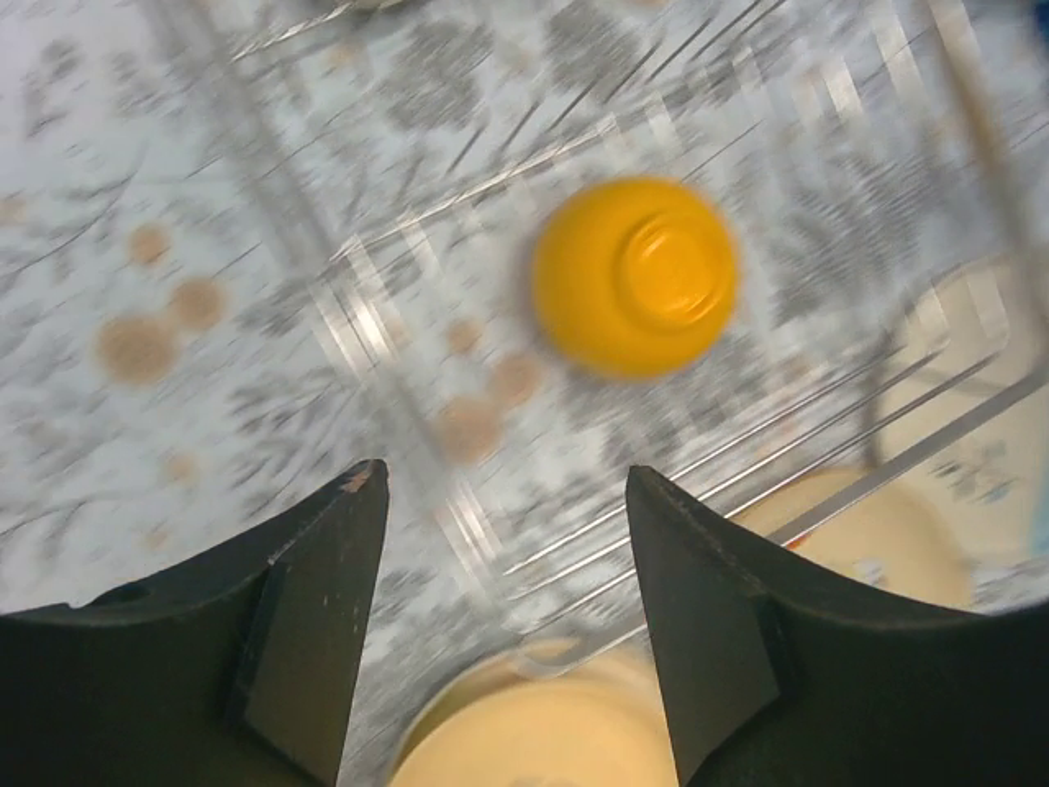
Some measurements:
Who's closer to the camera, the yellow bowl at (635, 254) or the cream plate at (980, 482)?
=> The yellow bowl, it seems.
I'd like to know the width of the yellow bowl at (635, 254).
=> About 99 millimeters across.
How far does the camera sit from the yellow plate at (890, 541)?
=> I'd estimate 409 millimeters.
